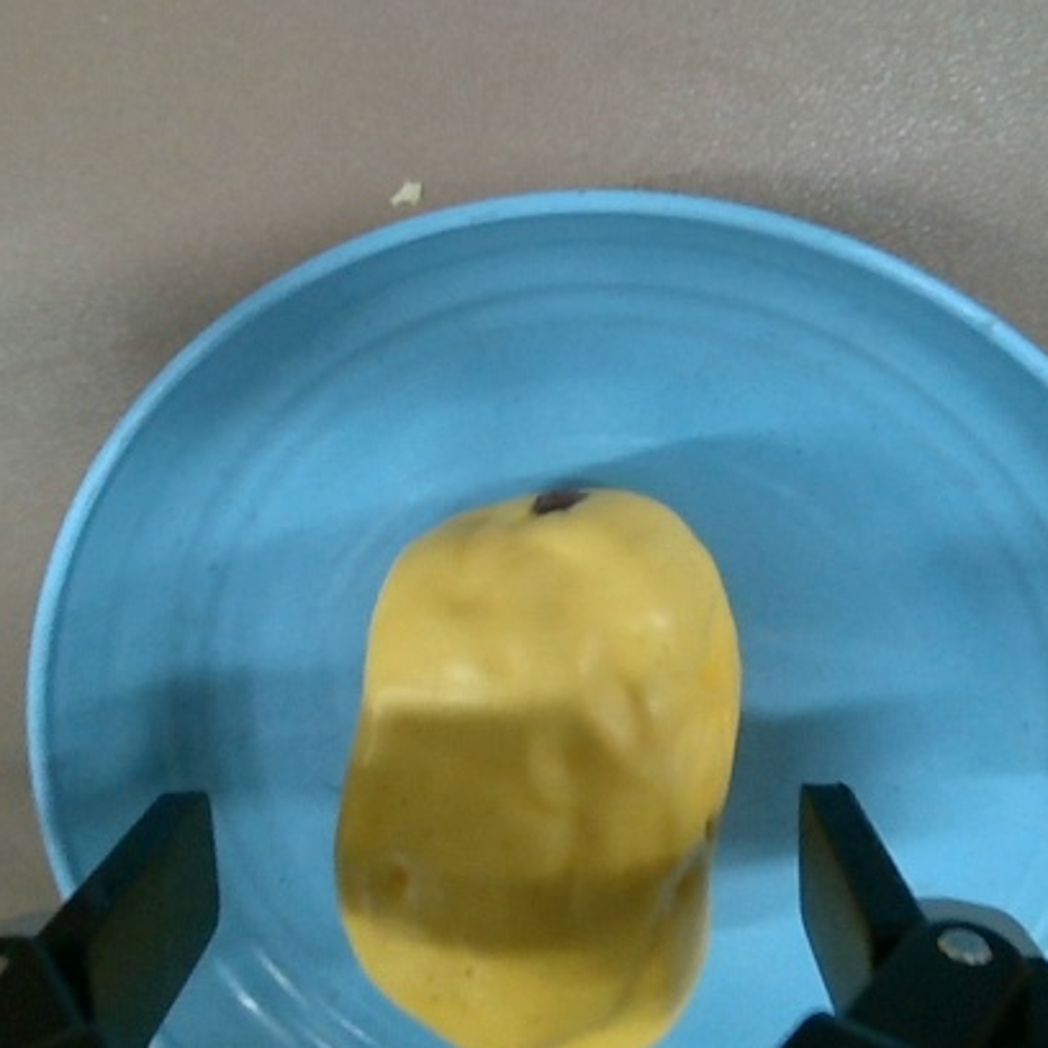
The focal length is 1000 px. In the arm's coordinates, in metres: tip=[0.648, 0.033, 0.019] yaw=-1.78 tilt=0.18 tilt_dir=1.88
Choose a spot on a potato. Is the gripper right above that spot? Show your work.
Potato: pixel (545, 759)
Where the gripper would land: (508, 810)
Error right in the image ≈ 0.011 m
Error up in the image ≈ 0.024 m
Image right, in the arm's axes = (cos(yaw), sin(yaw)) = (cos(-1.78), sin(-1.78)) = (-0.208, -0.978)
Image up, in the arm's axes = (-sin(yaw), cos(yaw)) = (0.978, -0.208)
Move = error right × image right + error up × image up = 0.011 × (-0.208, -0.978) + 0.024 × (0.978, -0.208) = (0.021, -0.016) m
Goal = tip + move = (0.648, 0.033) + (0.021, -0.016) = (0.669, 0.017) m
Distance to move = √(0.021² + (-0.016)²) = 0.026 m
Lined up (within 0.02 m)? 0.026 ≥ 0.02, so no
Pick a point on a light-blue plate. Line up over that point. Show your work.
Light-blue plate: pixel (956, 525)
Where the gripper would land: (508, 810)
Error right in the image ≈ 0.071 m
Error up in the image ≈ 0.047 m
Image right, in the arm's axes = (cos(yaw), sin(yaw)) = (cos(-1.78), sin(-1.78)) = (-0.208, -0.978)
Image up, in the arm's axes = (-sin(yaw), cos(yaw)) = (0.978, -0.208)
Move = error right × image right + error up × image up = 0.071 × (-0.208, -0.978) + 0.047 × (0.978, -0.208) = (0.031, -0.079) m
Goal = tip + move = (0.648, 0.033) + (0.031, -0.079) = (0.679, -0.046) m
Distance to move = √(0.031² + (-0.079)²) = 0.085 m
Already lined up (within 0.02 m)? 0.085 ≥ 0.02, so no
